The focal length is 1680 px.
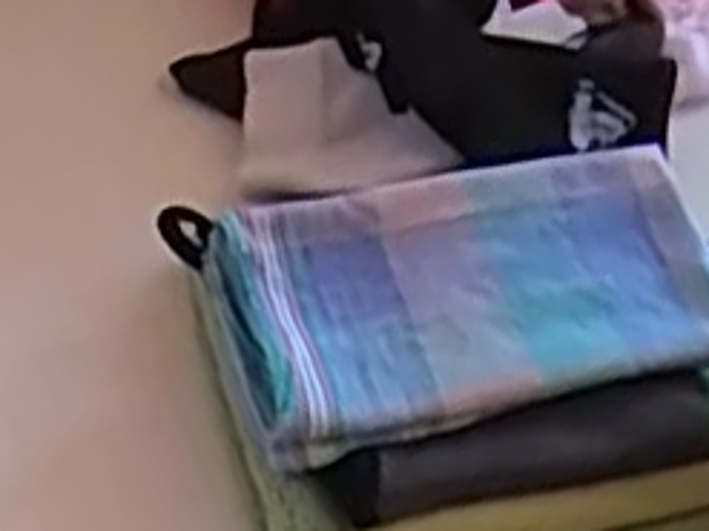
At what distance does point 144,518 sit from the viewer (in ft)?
1.971

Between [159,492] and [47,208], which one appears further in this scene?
[47,208]

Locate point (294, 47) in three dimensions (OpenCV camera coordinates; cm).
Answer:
(-2.7, -9.6, 73.6)

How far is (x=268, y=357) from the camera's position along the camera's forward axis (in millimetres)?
581

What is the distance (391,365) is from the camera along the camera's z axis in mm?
596

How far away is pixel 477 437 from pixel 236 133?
231 millimetres

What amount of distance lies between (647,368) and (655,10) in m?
0.261

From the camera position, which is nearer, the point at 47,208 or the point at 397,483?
the point at 397,483

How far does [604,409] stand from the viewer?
0.599 meters

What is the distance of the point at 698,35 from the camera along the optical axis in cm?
81.1

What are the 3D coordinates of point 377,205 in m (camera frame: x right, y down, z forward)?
(0.008, -0.022, 0.618)

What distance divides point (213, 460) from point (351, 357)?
0.068 metres

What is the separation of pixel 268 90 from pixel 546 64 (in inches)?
4.92

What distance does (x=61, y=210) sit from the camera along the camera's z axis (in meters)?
0.718

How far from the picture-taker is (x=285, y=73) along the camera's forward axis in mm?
734

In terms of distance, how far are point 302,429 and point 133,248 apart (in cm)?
15.0

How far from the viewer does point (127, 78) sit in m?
0.776

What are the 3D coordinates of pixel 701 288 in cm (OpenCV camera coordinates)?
(12.9, 0.8, 63.6)

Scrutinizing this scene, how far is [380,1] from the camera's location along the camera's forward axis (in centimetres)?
78.1

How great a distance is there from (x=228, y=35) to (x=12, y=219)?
14.3 centimetres
